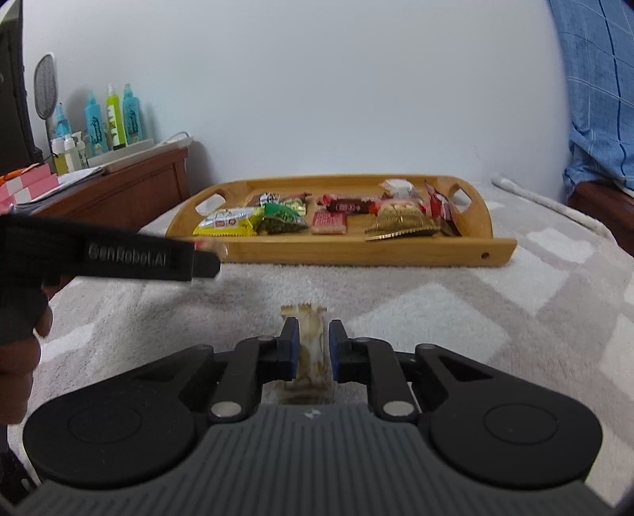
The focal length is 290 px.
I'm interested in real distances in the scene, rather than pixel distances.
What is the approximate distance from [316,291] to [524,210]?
361 millimetres

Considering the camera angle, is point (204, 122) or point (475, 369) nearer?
point (475, 369)

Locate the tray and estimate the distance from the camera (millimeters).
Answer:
(356, 251), 253 millimeters

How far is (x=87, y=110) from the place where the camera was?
50.6 centimetres

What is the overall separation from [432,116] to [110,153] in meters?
0.687

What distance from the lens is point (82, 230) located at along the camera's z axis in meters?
0.078

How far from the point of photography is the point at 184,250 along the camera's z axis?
12.0 cm

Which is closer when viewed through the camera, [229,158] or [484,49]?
[484,49]

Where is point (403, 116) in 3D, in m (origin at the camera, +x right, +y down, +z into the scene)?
(0.199, -0.299, 0.583)

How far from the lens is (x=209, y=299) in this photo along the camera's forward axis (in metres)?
0.242

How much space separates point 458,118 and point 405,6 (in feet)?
0.938

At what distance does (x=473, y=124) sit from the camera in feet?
1.801

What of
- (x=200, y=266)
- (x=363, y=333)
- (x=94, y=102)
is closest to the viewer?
(x=200, y=266)

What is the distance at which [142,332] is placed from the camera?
21.0cm

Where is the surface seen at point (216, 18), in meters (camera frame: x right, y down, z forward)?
(-0.244, -0.588, 0.541)

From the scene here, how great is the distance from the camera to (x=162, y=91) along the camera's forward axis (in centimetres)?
66.3

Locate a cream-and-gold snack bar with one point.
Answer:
[303, 315]

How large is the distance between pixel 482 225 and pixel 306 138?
0.503 metres

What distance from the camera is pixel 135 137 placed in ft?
2.161
